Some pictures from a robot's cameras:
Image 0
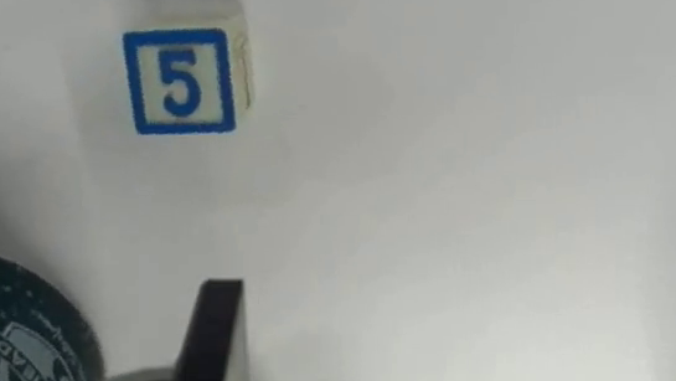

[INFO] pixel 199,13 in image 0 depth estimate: 278 millimeters.
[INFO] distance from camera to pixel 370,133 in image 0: 286 millimeters.
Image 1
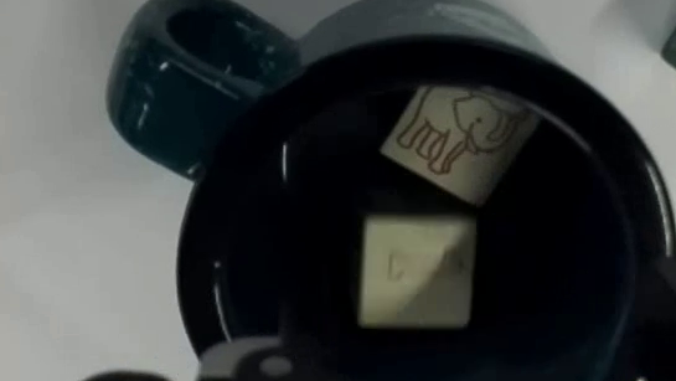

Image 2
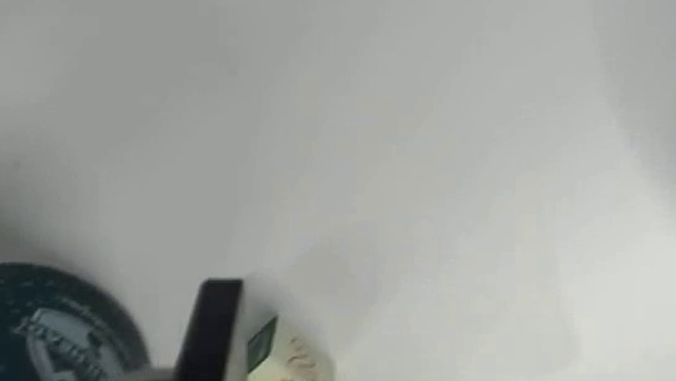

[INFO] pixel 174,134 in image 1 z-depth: 193 millimeters.
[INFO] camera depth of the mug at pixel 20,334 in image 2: 286 millimeters.
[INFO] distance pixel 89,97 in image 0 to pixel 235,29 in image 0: 58 millimeters.
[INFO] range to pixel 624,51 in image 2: 301 millimeters.
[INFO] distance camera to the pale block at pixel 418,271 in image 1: 235 millimeters.
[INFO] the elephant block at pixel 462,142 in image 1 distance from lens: 230 millimeters.
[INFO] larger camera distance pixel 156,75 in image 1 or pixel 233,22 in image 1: Pixel 233,22 in image 1.
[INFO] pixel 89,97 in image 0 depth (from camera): 291 millimeters.
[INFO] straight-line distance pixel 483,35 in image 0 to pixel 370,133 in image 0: 46 millimeters.
